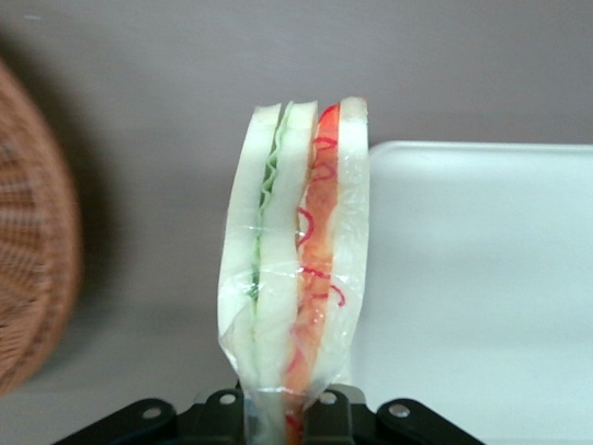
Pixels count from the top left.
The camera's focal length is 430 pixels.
Prompt: Work out which of the sandwich at pixel (x=294, y=267) and pixel (x=156, y=45) is closer to the camera.
Response: The sandwich at pixel (x=294, y=267)

Prompt: Work out which of pixel (x=109, y=213) and pixel (x=282, y=386) is closer to the camera.
Response: Pixel (x=282, y=386)

Prompt: Work out which of pixel (x=82, y=311) and pixel (x=80, y=32) is closer to the camera.
Response: Pixel (x=80, y=32)

Prompt: Estimate how far from the lens pixel (x=506, y=355) is. Roughly is fine.
Response: 32 cm

Prompt: Estimate how far the sandwich at pixel (x=294, y=267) lies from pixel (x=506, y=355) in the physical scene. Roughly is fine.
Response: 27 cm

Prompt: Where along the depth axis is pixel (x=123, y=303), counting from the camera? Roughly is fine.
Response: 33 cm

